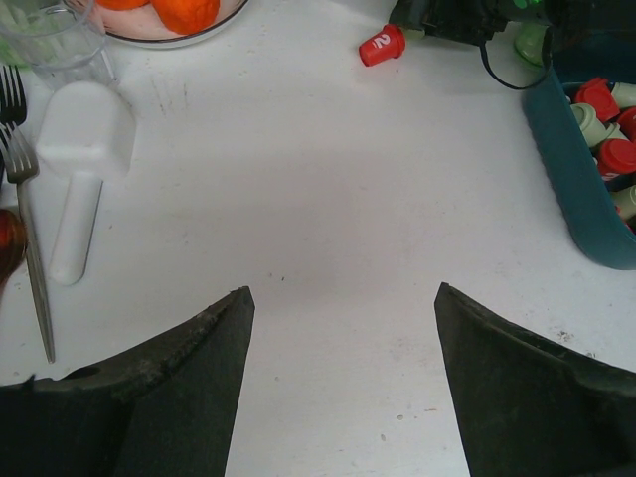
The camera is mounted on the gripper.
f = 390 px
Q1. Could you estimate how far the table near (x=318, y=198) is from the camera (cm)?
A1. 37.1

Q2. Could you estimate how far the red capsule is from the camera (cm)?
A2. 41.9

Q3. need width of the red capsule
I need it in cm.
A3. 2.9

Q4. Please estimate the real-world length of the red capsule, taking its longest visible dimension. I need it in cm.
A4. 5.3

